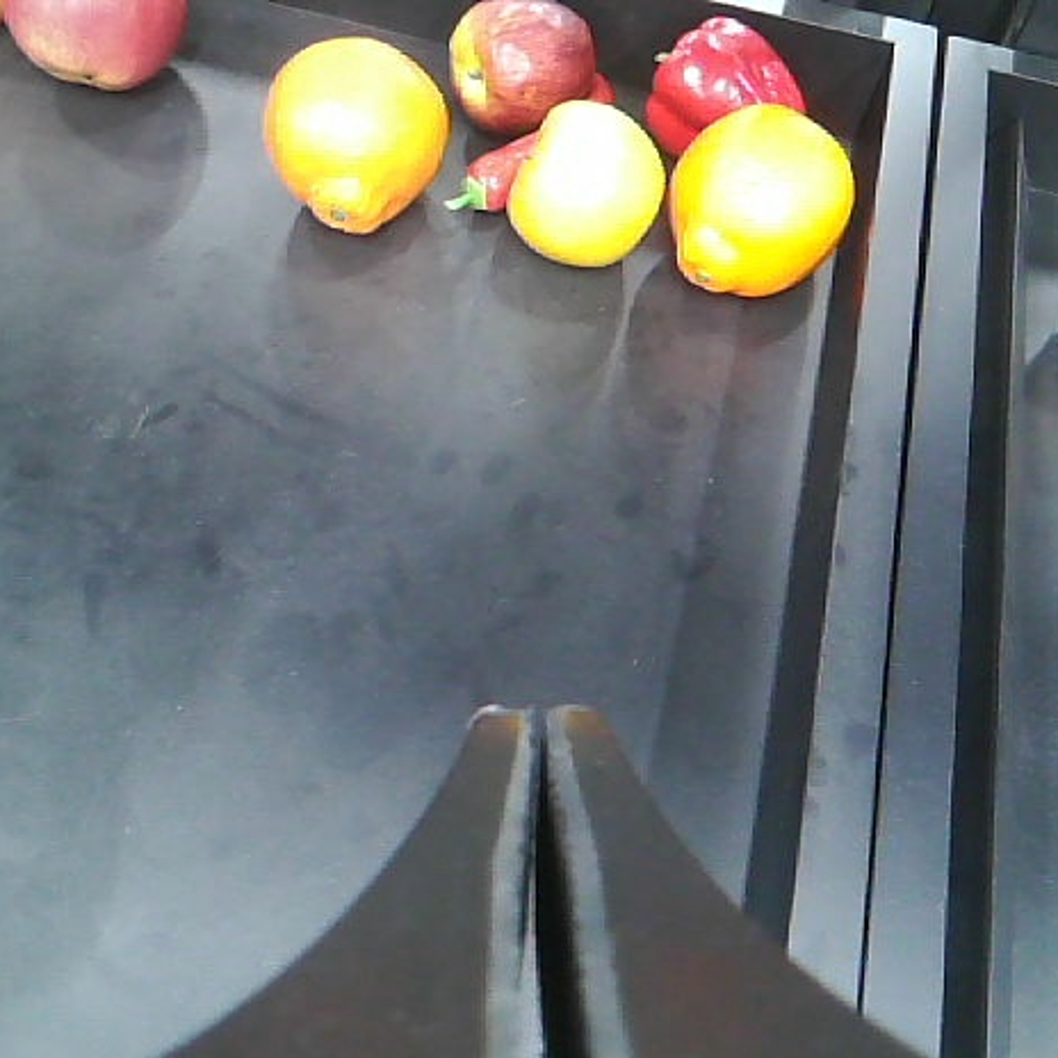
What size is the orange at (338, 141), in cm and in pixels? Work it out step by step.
Physical size ≈ 8.9 cm
Opposite edges: (290, 190), (416, 64)
Size in pixels = √((416 − 290)² + (190 − 64)²) = 178 px
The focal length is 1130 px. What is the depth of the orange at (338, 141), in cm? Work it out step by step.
Distance from the camera = focal length × physical size / size in pixels = 1130 × 8.9 / 178 = 56.5 cm
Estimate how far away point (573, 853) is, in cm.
9.0
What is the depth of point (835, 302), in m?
0.594
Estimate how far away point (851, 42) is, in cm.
64.8
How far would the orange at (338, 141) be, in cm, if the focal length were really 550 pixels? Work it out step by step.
Distance from the camera = focal length × physical size / size in pixels = 550 × 8.9 / 178 = 27.5 cm
